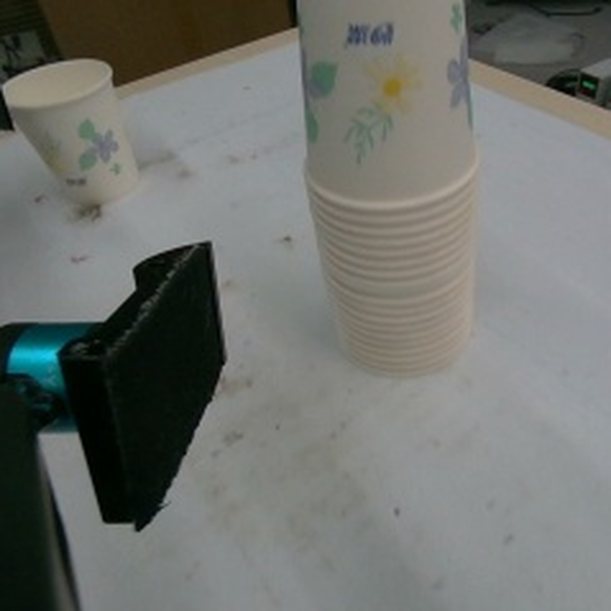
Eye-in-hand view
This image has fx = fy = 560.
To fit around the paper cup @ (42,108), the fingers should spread 5.8 cm.
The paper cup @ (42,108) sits 34.3 cm from the camera.
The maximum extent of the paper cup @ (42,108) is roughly 9.9 cm.
